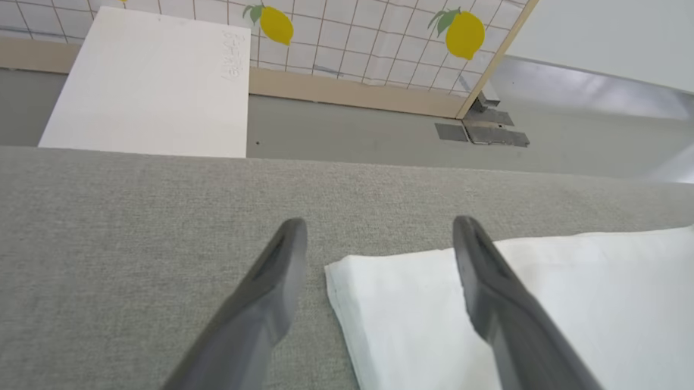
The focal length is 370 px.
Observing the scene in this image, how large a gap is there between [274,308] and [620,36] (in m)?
1.155

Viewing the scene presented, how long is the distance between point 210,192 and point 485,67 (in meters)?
0.670

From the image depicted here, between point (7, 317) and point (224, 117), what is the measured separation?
15.22 inches

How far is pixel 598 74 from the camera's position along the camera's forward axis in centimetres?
99.7

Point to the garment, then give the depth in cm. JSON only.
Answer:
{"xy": [639, 339], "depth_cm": 18.4}

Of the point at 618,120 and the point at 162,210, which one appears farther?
the point at 618,120

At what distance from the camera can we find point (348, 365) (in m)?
0.146

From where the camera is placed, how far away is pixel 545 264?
0.200 metres

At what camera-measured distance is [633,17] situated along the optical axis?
0.856 m

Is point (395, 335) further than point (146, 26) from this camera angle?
No

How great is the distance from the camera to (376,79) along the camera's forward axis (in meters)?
0.708

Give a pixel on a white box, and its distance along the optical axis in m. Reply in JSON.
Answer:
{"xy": [154, 85], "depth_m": 0.492}

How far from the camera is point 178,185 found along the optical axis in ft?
0.608

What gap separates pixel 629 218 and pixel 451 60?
51.7cm

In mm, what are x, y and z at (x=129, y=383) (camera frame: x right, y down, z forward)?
(-74, 64, 126)

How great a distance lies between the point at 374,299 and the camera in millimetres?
164

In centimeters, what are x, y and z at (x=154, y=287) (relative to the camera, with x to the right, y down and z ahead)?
(-7.6, 3.6, 14.8)

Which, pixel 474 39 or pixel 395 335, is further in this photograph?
pixel 474 39

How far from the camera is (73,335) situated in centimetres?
13.1
